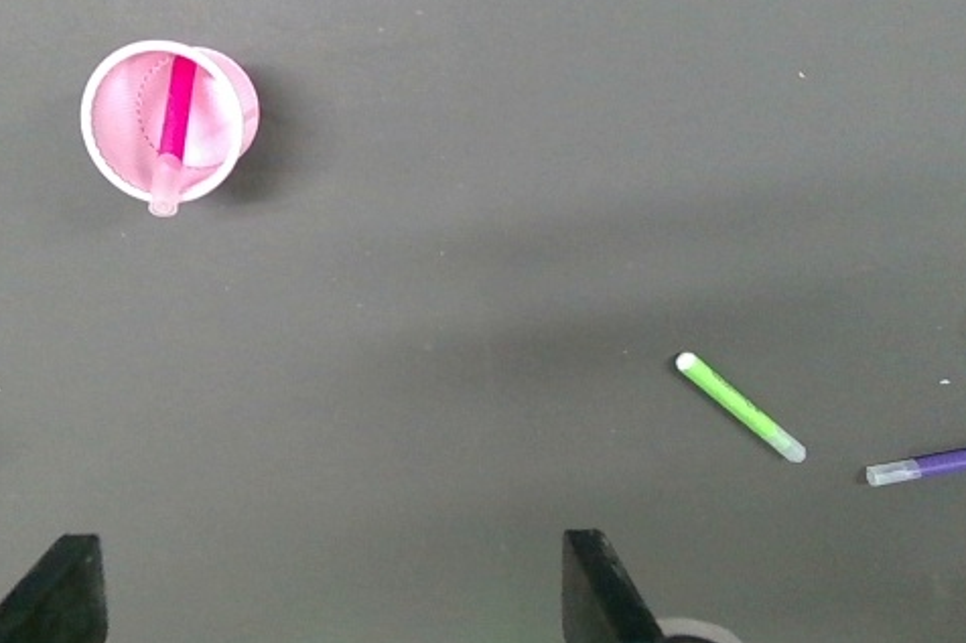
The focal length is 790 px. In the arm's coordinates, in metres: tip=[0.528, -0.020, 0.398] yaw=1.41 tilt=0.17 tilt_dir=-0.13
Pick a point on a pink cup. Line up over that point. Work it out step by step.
Pink cup: pixel (128, 100)
Spot straight below the gripper: (367, 225)
Gap right in the picture ≈ -0.146 m
Gap up in the picture ≈ 0.091 m
Picture right, in the arm's axes = (cos(yaw), sin(yaw)) = (cos(1.41), sin(1.41)) = (0.160, 0.987)
Picture up, in the arm's axes = (-sin(yaw), cos(yaw)) = (-0.987, 0.160)
Move = gap right × picture right + gap up × picture up = -0.146 × (0.160, 0.987) + 0.091 × (-0.987, 0.160) = (-0.113, -0.130) m
New position = tip + move = (0.528, -0.020) + (-0.113, -0.130) = (0.415, -0.150) m
Length of the move = √((-0.113)² + (-0.130)²) = 0.172 m
Lined up before the move (within 0.02 m)? 0.172 ≥ 0.02, so no
